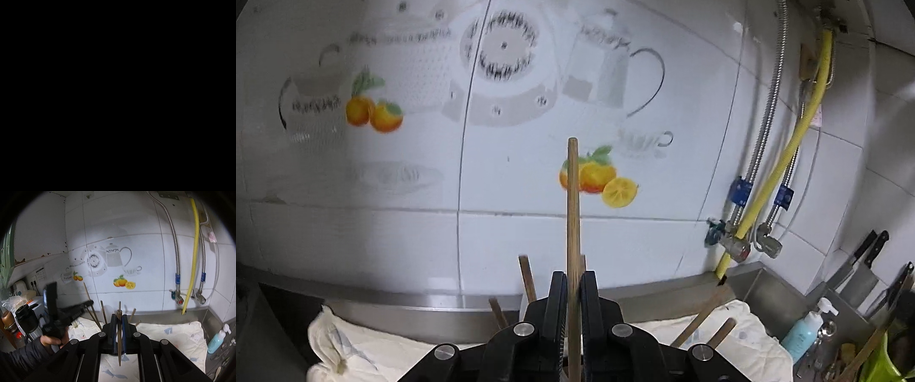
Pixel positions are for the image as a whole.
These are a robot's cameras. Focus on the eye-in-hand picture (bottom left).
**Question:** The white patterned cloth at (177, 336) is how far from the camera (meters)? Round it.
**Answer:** 0.35 meters

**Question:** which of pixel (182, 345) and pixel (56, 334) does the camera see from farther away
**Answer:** pixel (182, 345)

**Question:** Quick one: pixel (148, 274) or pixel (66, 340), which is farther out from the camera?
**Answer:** pixel (148, 274)

